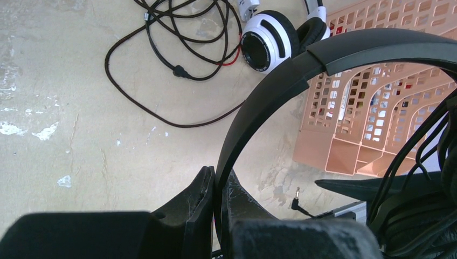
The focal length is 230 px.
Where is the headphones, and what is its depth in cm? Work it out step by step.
Location: (271, 43)
Edge pixels: (241, 37), (330, 33)
Span in the image = sqrt((330 - 241)^2 + (37 - 33)^2) = 89 px
Actual span: about 14.5 cm
Distance = focal length * actual span / span in the image = 230 * 14.5 / 89 = 37.5 cm
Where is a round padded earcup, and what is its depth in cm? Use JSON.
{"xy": [278, 16], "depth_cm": 34.2}
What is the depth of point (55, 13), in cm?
29.3
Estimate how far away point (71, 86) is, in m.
0.31
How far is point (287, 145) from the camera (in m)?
0.49
